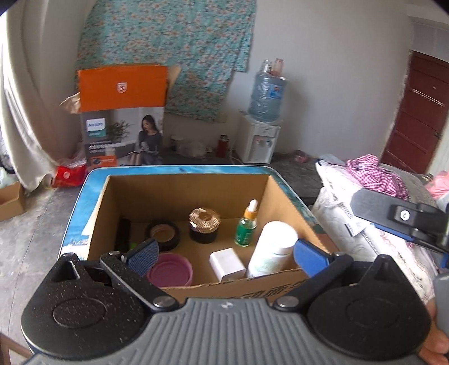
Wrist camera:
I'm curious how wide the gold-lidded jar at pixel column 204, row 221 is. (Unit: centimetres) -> About 5.5 cm.
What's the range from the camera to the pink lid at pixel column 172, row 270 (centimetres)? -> Approximately 32.3 cm.
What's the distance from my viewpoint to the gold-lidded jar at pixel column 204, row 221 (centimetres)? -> 38.0 cm or so.
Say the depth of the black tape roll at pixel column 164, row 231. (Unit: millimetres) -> Depth: 385 mm.
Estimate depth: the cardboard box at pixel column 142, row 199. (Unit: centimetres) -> I'd estimate 37.5 cm.
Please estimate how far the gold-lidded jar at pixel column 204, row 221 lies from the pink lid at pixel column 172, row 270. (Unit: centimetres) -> roughly 10.9 cm
